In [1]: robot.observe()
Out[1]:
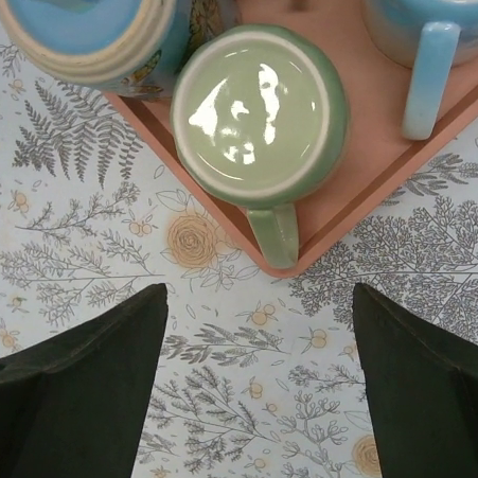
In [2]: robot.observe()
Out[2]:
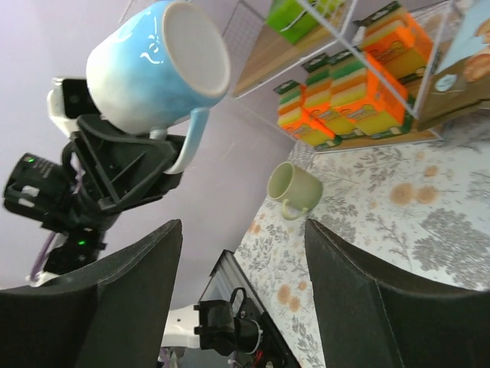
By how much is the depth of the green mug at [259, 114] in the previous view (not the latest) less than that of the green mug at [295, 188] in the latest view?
17 in
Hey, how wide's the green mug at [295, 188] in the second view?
about 5 in
